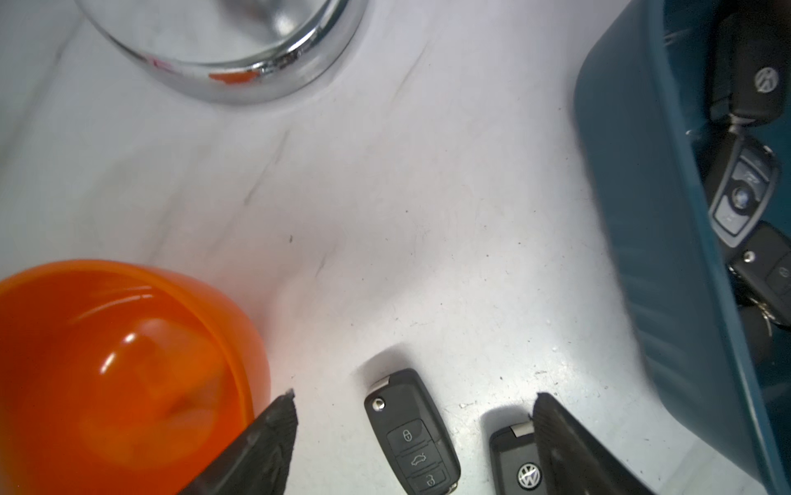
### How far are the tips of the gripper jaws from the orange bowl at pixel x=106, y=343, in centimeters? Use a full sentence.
The orange bowl at pixel x=106, y=343 lies roughly 14.5 cm from the fingertips.

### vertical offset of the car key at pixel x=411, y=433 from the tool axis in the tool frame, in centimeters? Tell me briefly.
Go 6.0 cm down.

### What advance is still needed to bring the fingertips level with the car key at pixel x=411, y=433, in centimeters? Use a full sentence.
Only counting the approach direction, the car key at pixel x=411, y=433 is forward of the fingertip plane by 2.7 cm.

